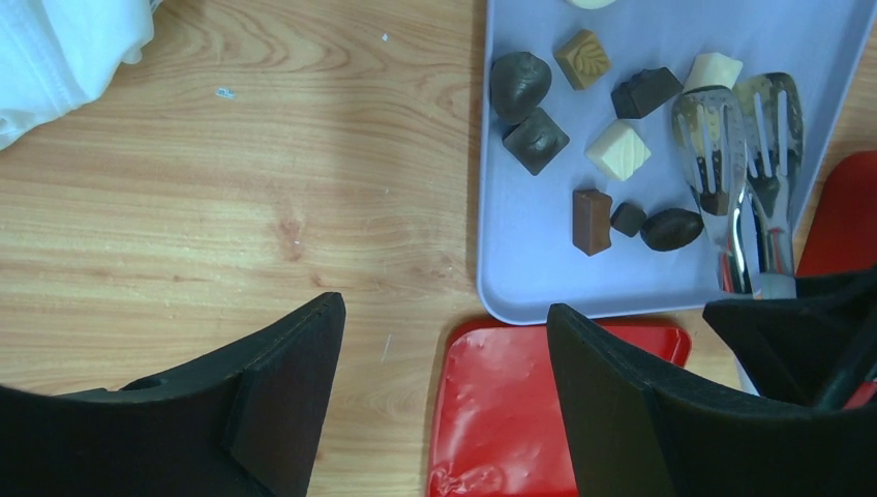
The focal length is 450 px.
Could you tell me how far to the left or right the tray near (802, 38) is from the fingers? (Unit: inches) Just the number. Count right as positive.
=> 8.0
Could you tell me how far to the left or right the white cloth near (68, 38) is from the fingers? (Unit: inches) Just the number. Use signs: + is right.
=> -5.4
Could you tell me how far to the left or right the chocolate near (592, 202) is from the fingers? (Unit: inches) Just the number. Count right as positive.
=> 3.2
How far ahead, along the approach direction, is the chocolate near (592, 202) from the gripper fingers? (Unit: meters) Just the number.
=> 0.105
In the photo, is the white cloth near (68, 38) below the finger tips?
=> no
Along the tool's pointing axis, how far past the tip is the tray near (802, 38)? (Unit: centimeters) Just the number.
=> 18.1
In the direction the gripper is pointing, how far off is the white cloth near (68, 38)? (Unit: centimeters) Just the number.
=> 7.7
